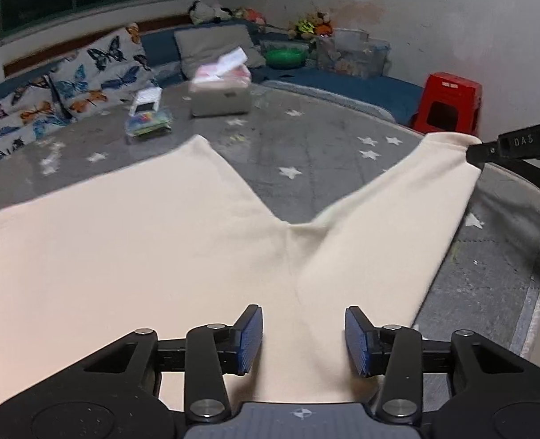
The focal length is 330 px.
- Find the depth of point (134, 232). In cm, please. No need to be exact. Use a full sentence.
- The estimated depth of point (134, 232) from the camera is 25 cm.
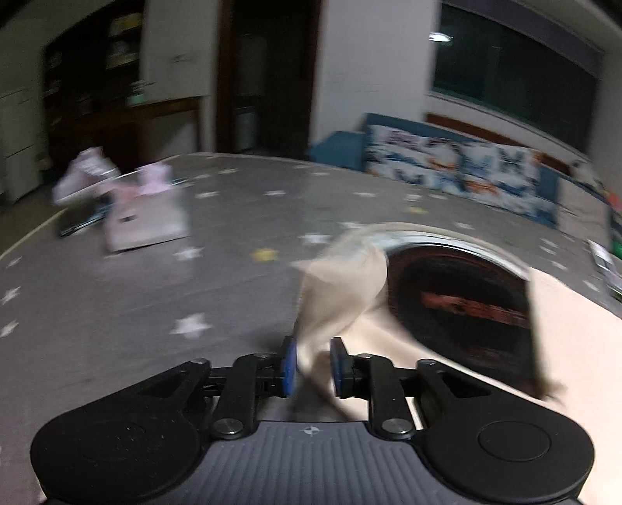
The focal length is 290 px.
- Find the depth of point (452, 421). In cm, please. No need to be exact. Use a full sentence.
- The estimated depth of point (452, 421) from the camera is 6 cm.
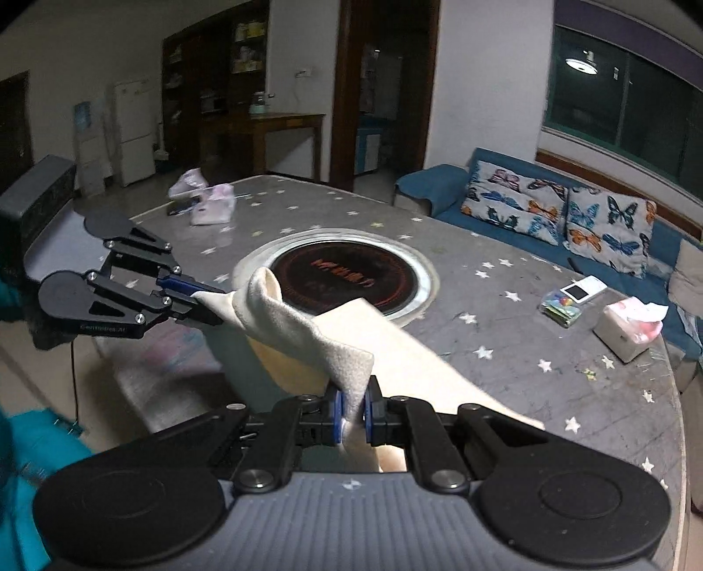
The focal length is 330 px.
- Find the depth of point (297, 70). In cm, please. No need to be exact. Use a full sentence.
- The estimated depth of point (297, 70) from the camera is 232 cm.
